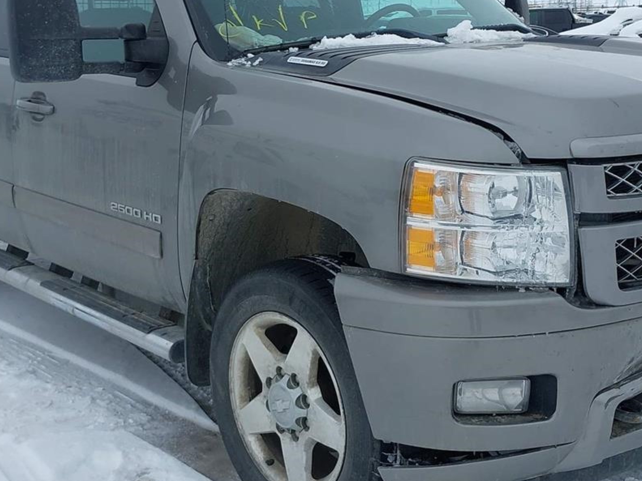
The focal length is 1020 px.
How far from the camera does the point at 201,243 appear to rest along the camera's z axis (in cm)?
345

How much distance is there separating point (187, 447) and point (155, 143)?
1.17 metres

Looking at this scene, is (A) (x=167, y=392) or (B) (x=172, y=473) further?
(A) (x=167, y=392)

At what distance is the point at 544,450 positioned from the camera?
271 cm

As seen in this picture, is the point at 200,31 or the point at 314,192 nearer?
the point at 314,192

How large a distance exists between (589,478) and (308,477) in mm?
839

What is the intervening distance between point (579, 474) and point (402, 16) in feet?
6.26

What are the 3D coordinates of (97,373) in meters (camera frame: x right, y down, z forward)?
(-1.01, 0.60, 4.68)

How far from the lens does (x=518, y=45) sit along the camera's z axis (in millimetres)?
3537

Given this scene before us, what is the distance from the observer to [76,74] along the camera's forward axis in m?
3.39

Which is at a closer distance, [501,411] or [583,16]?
[501,411]

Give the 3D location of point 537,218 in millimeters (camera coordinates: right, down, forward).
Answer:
(546, -56, 2567)

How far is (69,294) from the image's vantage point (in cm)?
436

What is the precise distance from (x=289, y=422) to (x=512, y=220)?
102 cm

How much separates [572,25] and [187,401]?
254cm

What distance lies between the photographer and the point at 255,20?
3.58m

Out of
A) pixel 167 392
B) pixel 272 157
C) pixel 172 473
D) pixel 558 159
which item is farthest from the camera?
pixel 167 392

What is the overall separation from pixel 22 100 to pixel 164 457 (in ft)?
5.24

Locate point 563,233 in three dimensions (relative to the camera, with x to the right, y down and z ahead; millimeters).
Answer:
(611, -18, 2565)

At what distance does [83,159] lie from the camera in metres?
3.92

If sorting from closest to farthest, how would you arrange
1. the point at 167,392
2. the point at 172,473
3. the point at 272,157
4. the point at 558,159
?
the point at 558,159 < the point at 272,157 < the point at 172,473 < the point at 167,392

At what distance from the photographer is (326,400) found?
3088 mm

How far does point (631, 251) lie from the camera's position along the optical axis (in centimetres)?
265
